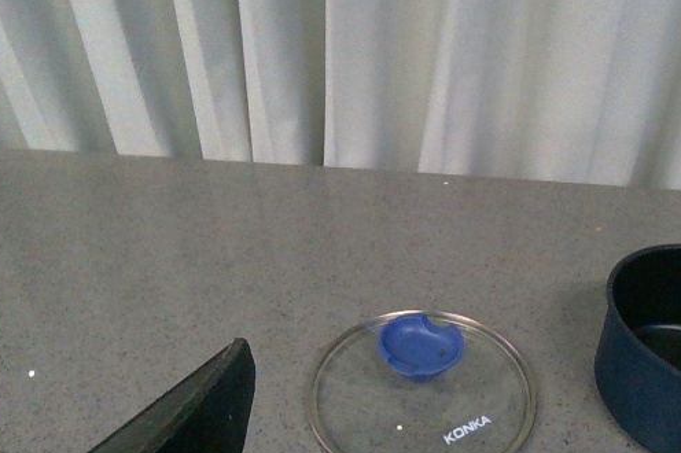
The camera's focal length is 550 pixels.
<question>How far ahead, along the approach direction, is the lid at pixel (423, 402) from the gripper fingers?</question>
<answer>8.4 inches along the approach axis.</answer>
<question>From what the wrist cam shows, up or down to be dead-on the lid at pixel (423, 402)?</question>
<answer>It's down.</answer>
